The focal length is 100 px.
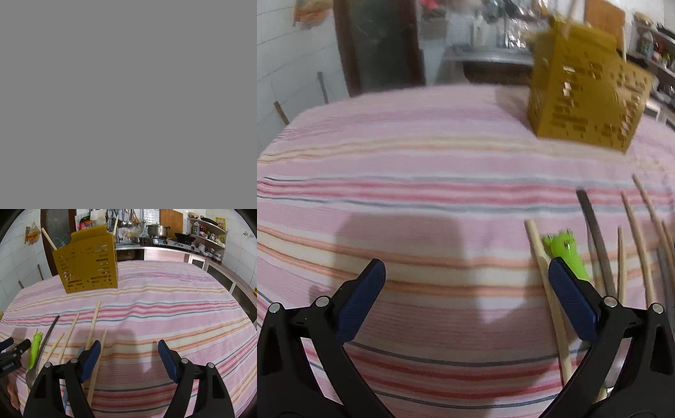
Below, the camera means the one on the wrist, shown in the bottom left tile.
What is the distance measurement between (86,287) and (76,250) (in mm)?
100

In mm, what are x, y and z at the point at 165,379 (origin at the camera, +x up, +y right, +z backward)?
(-77, 43, -95)

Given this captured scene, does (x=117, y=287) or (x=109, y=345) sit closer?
(x=109, y=345)

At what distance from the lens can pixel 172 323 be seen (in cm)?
15.0

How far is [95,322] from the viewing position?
0.520ft

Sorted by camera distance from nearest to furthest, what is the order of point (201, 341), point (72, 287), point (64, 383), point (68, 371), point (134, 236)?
point (68, 371)
point (64, 383)
point (201, 341)
point (72, 287)
point (134, 236)

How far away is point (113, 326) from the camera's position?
0.15m

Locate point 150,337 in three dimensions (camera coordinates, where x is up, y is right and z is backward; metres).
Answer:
(-0.032, 0.031, -0.137)

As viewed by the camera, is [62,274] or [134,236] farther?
[134,236]

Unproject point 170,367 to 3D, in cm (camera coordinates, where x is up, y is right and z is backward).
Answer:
(-4.7, 3.7, -7.3)

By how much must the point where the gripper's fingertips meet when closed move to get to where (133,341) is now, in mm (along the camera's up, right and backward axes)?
(0, 4, -4)

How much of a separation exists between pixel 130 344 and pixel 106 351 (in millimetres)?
33

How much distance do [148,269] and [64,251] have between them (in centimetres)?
25.4

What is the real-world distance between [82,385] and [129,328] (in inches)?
4.15

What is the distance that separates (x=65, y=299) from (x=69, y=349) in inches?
5.60

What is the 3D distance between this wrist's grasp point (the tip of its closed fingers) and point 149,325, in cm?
4.2

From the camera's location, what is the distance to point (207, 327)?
0.14 metres

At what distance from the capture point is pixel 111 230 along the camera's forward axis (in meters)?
0.94

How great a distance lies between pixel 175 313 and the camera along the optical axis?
0.17 meters

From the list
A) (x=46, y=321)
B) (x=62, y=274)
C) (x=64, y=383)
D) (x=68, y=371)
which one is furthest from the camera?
(x=62, y=274)

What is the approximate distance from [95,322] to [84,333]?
0.084ft

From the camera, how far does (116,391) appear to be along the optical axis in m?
0.09

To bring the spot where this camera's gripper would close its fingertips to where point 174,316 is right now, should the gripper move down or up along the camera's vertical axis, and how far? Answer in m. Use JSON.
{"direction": "up", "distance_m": 0.033}

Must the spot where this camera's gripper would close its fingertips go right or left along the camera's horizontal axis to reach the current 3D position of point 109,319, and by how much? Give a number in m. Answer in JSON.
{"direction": "left", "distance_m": 0.033}

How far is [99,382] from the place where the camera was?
0.310 ft

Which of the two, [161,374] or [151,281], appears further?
[151,281]

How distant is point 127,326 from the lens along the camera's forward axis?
5.97 inches
